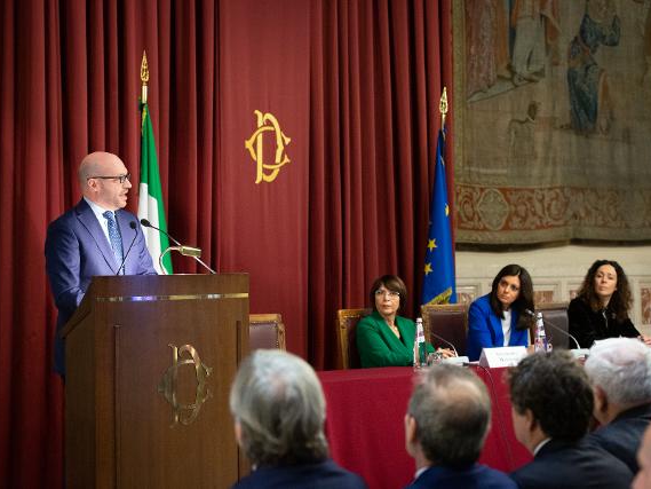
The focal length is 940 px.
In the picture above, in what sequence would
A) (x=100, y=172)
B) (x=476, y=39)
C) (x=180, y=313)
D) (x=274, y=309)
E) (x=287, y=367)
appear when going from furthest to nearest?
1. (x=476, y=39)
2. (x=274, y=309)
3. (x=100, y=172)
4. (x=180, y=313)
5. (x=287, y=367)

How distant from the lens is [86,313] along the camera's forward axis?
137 inches

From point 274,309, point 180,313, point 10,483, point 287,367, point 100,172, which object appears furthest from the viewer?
point 274,309

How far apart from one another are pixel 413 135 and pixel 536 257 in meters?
1.81

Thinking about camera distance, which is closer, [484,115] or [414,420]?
[414,420]

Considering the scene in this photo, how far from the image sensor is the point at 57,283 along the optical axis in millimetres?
4186

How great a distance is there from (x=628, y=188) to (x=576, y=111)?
0.89 m

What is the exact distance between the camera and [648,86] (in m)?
8.85

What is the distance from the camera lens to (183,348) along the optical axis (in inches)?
137

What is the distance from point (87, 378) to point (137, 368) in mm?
222

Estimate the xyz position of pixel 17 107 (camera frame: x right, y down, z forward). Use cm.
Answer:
(-179, -80, 544)

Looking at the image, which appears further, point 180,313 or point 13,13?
point 13,13

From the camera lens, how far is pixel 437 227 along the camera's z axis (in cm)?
697

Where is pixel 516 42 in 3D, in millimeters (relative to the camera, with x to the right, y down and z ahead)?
(1664, -1754, 8192)

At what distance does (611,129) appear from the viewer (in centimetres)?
870

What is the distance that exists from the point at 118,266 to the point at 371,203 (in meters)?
2.85

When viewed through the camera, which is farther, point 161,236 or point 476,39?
point 476,39

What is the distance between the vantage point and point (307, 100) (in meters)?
6.63

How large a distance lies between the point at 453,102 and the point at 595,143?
162 centimetres

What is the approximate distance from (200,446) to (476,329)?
8.70ft

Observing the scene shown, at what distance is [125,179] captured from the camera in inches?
181

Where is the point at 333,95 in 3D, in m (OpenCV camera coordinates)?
(0.06, -1.07, 6.77)

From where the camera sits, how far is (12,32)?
17.7ft
